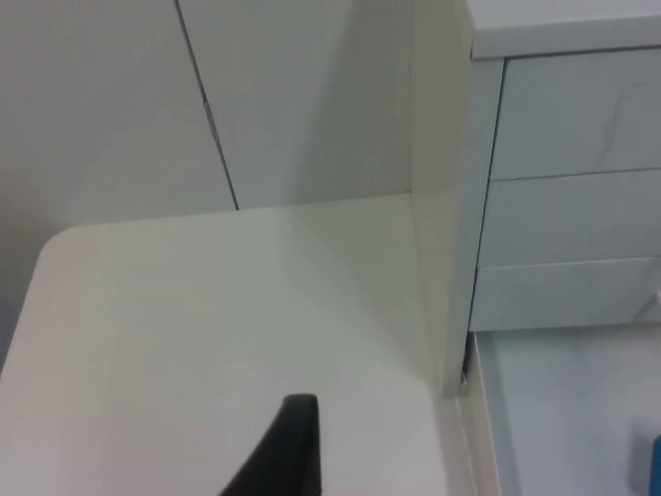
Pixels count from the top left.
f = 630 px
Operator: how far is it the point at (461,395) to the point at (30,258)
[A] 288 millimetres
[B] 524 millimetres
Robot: [B]
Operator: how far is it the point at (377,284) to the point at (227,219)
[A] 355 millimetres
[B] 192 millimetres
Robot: [B]
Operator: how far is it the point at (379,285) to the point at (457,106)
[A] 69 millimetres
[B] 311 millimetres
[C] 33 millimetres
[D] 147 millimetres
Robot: [B]
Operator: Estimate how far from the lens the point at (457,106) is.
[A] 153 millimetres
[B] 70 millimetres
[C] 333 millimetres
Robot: [C]
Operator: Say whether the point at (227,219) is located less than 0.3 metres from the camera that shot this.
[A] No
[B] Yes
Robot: [A]
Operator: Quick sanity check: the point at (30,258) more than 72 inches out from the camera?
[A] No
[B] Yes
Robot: [A]
